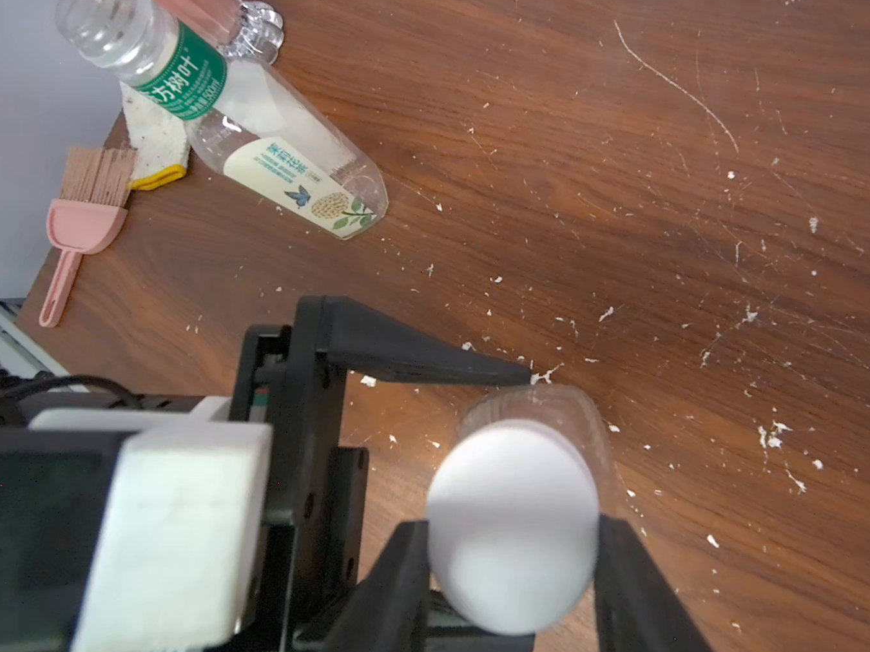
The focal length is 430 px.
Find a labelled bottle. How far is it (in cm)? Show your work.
Location: (263, 138)
Endpoints: (189, 141), (263, 56)
Span in pixels = sqrt((263 - 189)^2 + (141 - 56)^2) = 113 px
Physical span: about 6.4 cm
Depth = focal length * physical span / span in pixels = 430 * 6.4 / 113 = 24.4 cm
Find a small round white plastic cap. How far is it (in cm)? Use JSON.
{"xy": [513, 506], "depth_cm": 10.0}
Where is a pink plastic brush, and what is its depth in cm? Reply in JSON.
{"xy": [87, 213], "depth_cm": 46.5}
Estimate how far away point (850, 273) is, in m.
0.270
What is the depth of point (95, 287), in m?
0.453
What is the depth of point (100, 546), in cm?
7.8
